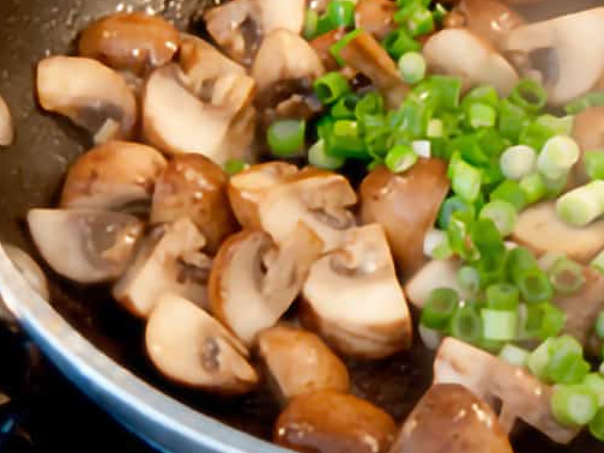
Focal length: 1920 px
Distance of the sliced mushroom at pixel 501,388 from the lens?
464 mm
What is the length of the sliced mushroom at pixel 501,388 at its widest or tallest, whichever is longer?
39 mm
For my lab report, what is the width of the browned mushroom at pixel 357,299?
26 mm
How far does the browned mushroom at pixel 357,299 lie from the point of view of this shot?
486 mm
